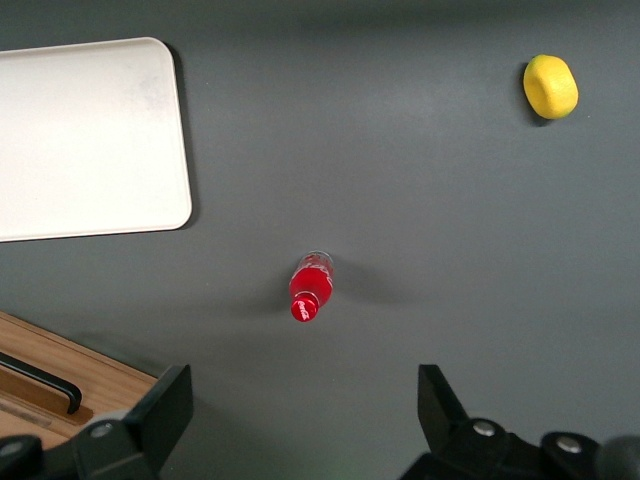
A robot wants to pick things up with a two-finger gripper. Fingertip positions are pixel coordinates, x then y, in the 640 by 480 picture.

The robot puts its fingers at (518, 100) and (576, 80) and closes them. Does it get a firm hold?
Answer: Yes

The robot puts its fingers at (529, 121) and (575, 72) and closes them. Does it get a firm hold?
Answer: Yes

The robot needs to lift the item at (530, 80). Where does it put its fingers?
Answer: [[514, 89], [581, 88]]

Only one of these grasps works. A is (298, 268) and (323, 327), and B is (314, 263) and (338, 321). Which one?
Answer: A

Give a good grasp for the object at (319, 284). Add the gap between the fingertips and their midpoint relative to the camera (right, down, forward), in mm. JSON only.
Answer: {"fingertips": [[284, 289], [332, 301]], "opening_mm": 54, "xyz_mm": [-18, 61, 430]}

